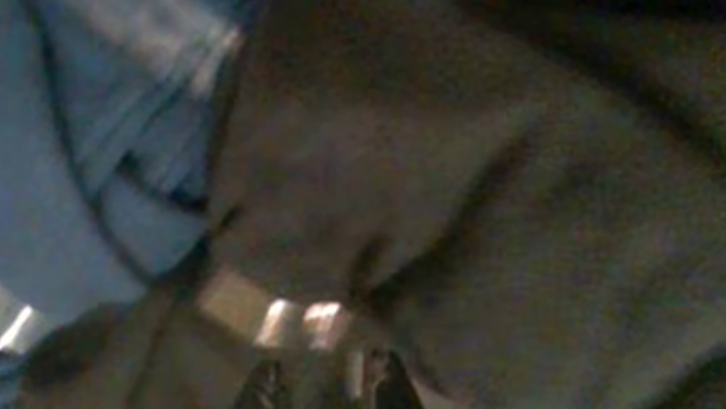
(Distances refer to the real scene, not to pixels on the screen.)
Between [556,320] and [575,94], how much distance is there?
45 mm

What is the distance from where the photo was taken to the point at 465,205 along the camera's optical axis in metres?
0.143

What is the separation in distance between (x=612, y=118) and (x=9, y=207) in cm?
12.7

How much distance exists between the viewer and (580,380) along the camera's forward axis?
144mm

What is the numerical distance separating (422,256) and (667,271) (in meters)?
0.047

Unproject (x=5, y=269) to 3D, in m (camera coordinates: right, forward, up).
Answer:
(-0.078, 0.146, -0.014)

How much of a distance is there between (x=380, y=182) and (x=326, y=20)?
36 mm

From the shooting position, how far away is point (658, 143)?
5.52 inches

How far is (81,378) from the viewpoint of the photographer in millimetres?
160

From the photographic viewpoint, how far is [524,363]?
14.4cm

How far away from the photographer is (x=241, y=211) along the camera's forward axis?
0.482ft

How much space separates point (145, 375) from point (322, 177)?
6.6cm

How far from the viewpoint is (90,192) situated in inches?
5.67

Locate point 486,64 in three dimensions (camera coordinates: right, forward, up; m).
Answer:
(0.025, 0.141, 0.028)

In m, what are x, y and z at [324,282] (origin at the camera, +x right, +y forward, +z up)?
(-0.009, 0.150, -0.016)

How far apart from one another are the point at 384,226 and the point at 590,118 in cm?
4.6

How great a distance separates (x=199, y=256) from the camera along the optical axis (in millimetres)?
159

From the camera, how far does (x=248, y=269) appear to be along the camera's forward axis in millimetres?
152
